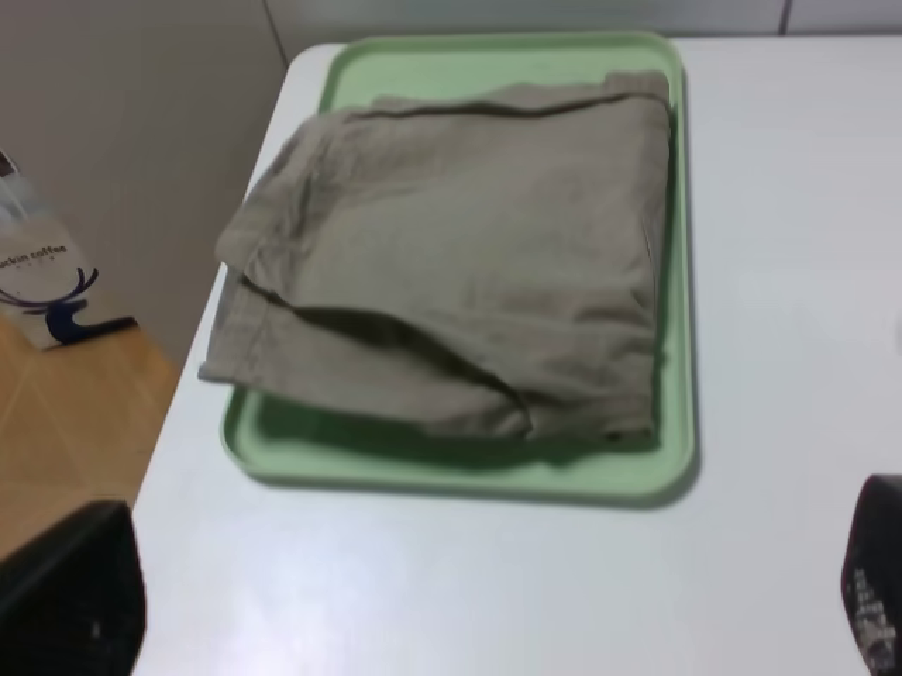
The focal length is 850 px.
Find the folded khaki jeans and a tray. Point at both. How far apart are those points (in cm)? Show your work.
Folded khaki jeans: at (465, 268), depth ~ 48.4 cm
Tray: at (675, 410), depth ~ 46.5 cm
Gap in the image plane ~ 13.8 cm
Depth gap = 48.4 - 46.5 = 1.9 cm
Distance = sqrt(gap in the image plane**2 + depth gap**2) = sqrt(13.8**2 + 1.9**2) = 13.9 cm
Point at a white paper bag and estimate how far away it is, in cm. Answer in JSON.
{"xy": [44, 259], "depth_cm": 132.3}
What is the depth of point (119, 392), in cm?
143.5
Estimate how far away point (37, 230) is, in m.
1.273
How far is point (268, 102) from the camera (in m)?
0.794
